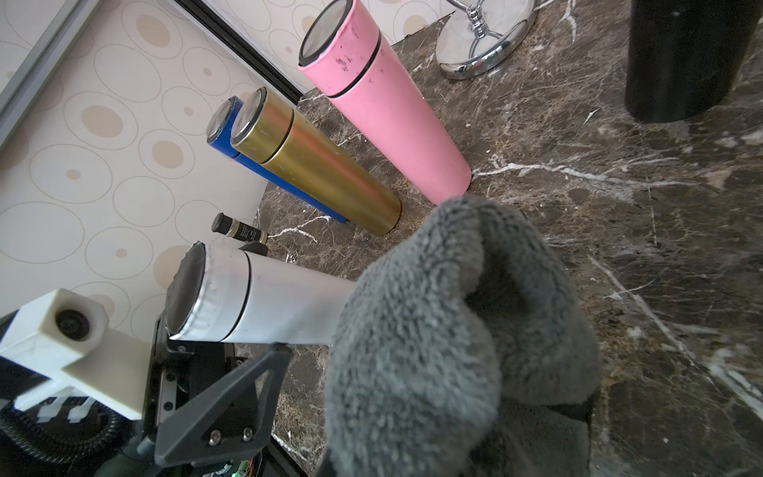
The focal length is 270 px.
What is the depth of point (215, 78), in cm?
68.3
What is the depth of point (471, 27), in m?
0.395
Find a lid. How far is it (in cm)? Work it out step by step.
Location: (266, 115)
Opposite edges: (243, 154), (280, 97)
Apparent span = sqrt((280 - 243)**2 + (154 - 97)**2) = 68 px
True span ~ 5.9 cm
Distance from the camera = focal length * true span / apparent span = 270 * 5.9 / 68 = 23.4 cm
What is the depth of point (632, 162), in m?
0.237
